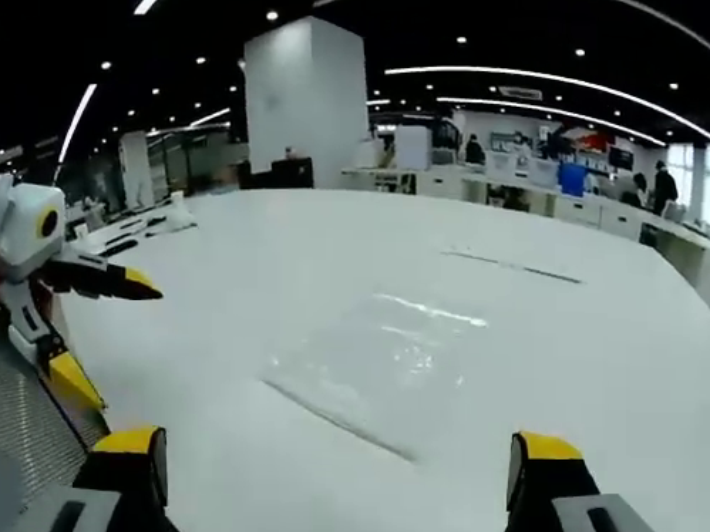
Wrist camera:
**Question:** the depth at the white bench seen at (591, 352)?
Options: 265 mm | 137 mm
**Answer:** 265 mm

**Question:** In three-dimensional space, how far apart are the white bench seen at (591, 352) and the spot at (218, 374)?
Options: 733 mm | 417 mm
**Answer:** 417 mm

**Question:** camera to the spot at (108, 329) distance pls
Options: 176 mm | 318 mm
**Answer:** 318 mm

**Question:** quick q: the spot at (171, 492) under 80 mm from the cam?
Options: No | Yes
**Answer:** No

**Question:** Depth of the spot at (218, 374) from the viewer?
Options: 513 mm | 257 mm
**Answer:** 257 mm

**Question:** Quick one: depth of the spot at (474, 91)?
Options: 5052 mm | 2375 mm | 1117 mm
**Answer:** 5052 mm

